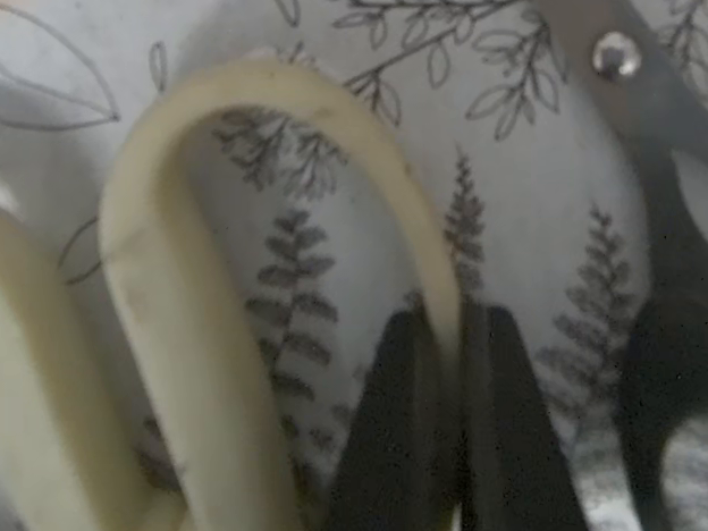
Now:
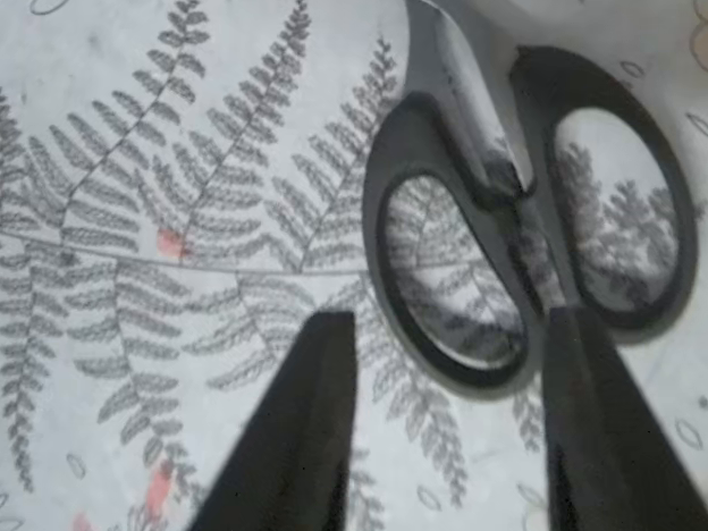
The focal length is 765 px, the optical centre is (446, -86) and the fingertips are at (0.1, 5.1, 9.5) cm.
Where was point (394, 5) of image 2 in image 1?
[605, 156]
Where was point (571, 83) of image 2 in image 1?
out of view
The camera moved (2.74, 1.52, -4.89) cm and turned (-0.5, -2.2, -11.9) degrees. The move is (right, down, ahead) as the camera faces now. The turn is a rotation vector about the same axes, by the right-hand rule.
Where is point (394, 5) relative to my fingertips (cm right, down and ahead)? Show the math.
Match in image 1: (605, 156)
Lens distortion: small
Without the rotation = (605, 156) rotated by (0.5, 2.2, 11.9) degrees = (582, 181)
Disparity in x = 582 - 394 = 188 px
Pixels from centre = 582 - 446 = 136 px
Depth = (focal length × move right - pixels from centre × move ahead) / disparity = (765 × 2.74 - 136 × (-4.89)) / 188 = (2096.1 - (-665.04)) / 188 = 2761.14 / 188 = 14.7 cm
Right of the camera = (x - centre x) × depth / focal length = (394 - 446) × 14.7 / 765 = -1.0 cm
Down from the camera = (y - centre y) × depth / focal length = (5 - (-86)) × 14.7 / 765 = 1.7 cm
From the fingertips = (right, down, depth) - fingertips = (-1.0, 1.7, 14.7) - (0.1, 5.1, 9.5) = (-1.1, -3.4, 5.2) cm
Would closing now pinch that exact spot? no
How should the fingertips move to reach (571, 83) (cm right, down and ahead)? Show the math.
Match in image 1: out of view, so can't triangulate
Depth by eye ≈ 13.6 cm
Right of the camera ≈ 2.2 cm
Down from the camera ≈ 2.8 cm
From the fingertips = (right, down, depth) - fingertips = (2.2, 2.8, 13.6) - (0.1, 5.1, 9.5) = (2.1, -2.3, 4.1) cm
Would closing now pinch that exact spot? no
